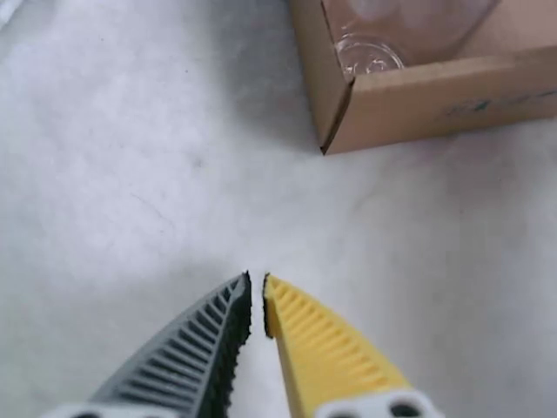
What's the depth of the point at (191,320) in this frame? 10.3 centimeters
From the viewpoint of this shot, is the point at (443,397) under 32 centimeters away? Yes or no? yes
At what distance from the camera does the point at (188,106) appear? 15.7 centimeters
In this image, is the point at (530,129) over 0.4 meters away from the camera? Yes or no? no
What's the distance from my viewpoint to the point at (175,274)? 14.5 centimeters
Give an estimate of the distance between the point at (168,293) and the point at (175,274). 0.7 centimeters
